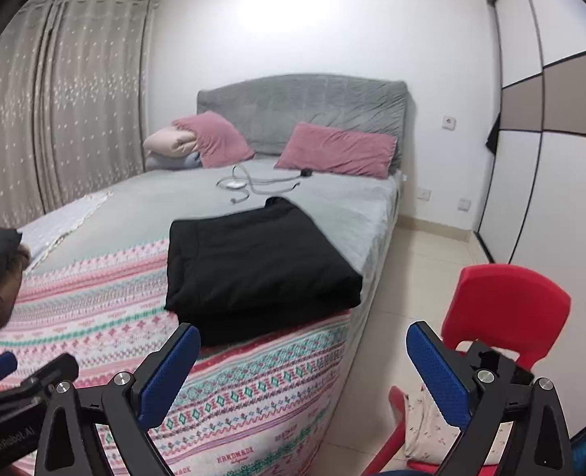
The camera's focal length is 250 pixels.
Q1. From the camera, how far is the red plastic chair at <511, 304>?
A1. Estimated at 30.9 cm.

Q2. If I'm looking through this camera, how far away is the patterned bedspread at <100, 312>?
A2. 35.1 cm.

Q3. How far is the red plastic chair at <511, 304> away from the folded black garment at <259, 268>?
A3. Around 44.5 cm.

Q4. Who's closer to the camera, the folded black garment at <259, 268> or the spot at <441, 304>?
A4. The folded black garment at <259, 268>, by the look of it.

